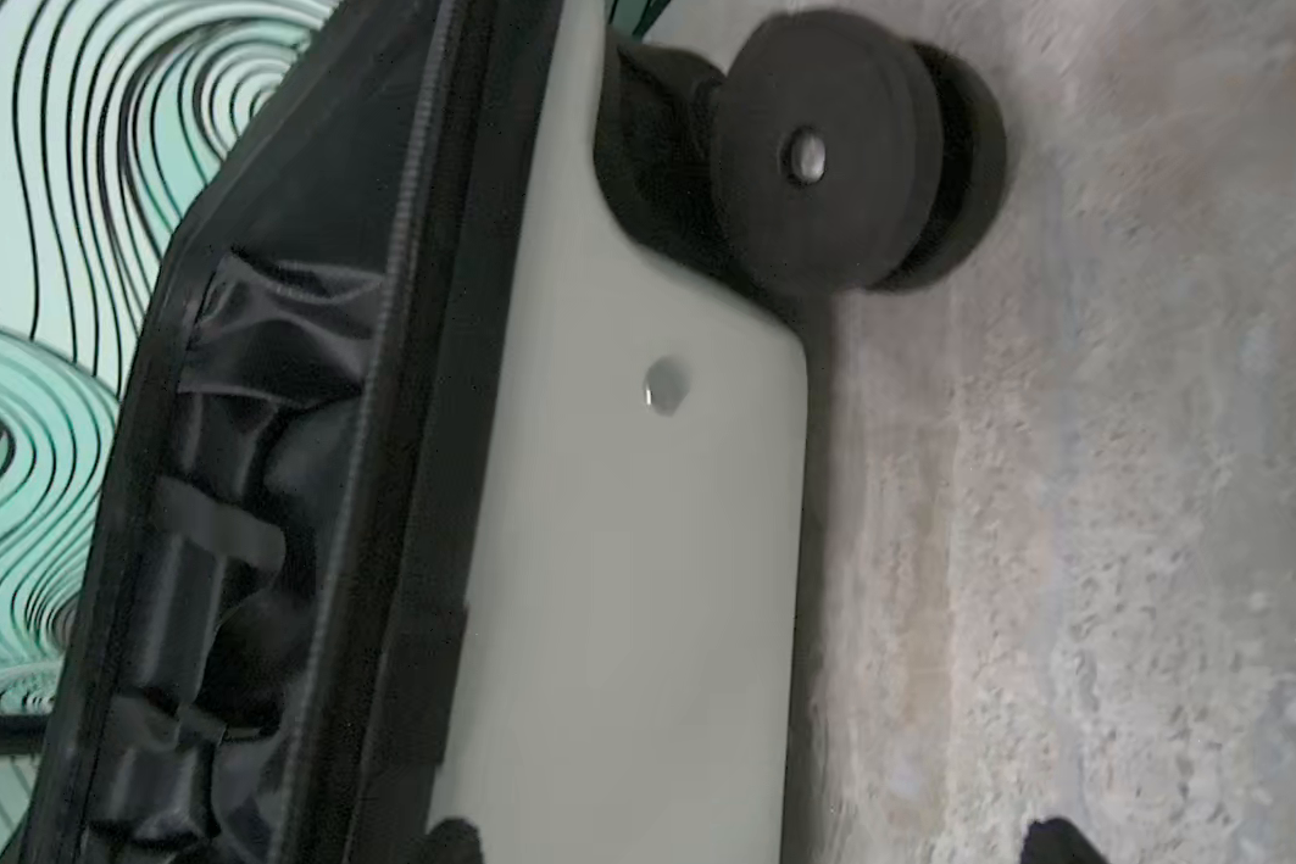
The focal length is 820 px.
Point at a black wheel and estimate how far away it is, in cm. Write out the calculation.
Pixel: (827, 157)
Opposite edges: (713, 152), (944, 152)
Apparent size = 944 - 713 = 231 px
Actual size ≈ 5.5 cm
Distance from the camera = focal length × actual size / apparent size = 820 × 5.5 / 231 = 19.5 cm
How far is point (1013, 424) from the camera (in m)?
0.182
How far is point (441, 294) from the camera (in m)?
0.142
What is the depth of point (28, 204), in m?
0.368
